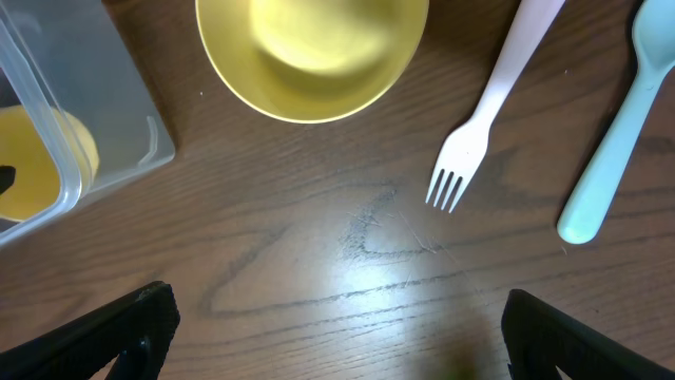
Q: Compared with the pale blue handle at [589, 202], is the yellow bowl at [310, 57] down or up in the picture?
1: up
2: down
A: 1
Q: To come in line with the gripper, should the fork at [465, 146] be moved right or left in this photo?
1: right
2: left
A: 2
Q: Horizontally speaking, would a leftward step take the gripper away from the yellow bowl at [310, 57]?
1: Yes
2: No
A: 2
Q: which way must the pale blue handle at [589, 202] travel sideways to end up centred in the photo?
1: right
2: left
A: 2
